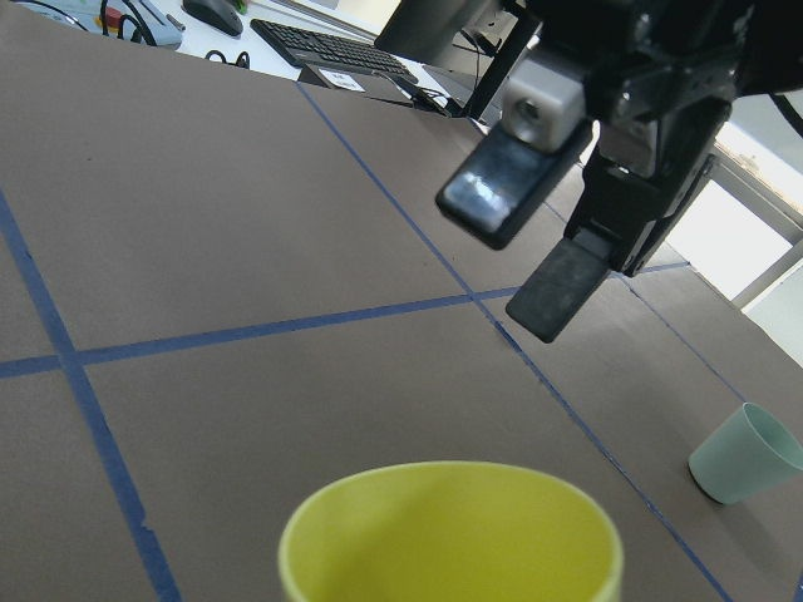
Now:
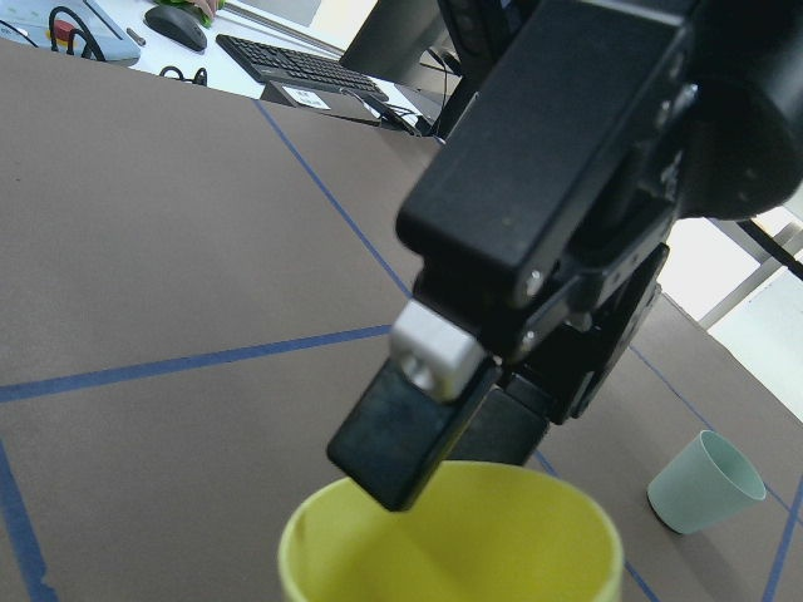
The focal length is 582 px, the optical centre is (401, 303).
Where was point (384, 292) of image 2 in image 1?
[430, 268]
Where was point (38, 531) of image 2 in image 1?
[136, 480]
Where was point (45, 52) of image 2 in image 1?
[97, 36]
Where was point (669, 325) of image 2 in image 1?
[703, 304]
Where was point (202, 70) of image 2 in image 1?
[244, 54]
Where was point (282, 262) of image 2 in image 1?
[333, 238]
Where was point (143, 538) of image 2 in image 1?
[228, 489]
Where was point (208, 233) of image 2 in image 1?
[264, 210]
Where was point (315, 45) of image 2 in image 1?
[344, 29]
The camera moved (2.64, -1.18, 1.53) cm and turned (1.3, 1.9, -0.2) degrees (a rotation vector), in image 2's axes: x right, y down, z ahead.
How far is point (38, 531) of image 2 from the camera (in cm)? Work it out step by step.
Match in image 1: (136, 480)
Lens distortion: small
Without the rotation = (136, 480) rotated by (-1.3, -1.9, 0.2) degrees = (110, 497)
Disparity in x = 110 - 38 = 72 px
Pixels from centre = 110 - 401 = -291 px
Depth = (focal length * move right - pixels from centre * move ahead) / disparity = (582 * 2.64 - (-291) * 1.53) / 72 = (1536.48 - (-445.23)) / 72 = 1981.71 / 72 = 27.5 cm
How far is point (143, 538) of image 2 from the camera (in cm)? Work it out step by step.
Match in image 1: (228, 489)
Lens distortion: small
Without the rotation = (228, 489) rotated by (-1.3, -1.9, 0.2) degrees = (205, 505)
Disparity in x = 205 - 143 = 62 px
Pixels from centre = 205 - 401 = -196 px
Depth = (focal length * move right - pixels from centre * move ahead) / disparity = (582 * 2.64 - (-196) * 1.53) / 62 = (1536.48 - (-299.88)) / 62 = 1836.36 / 62 = 29.6 cm
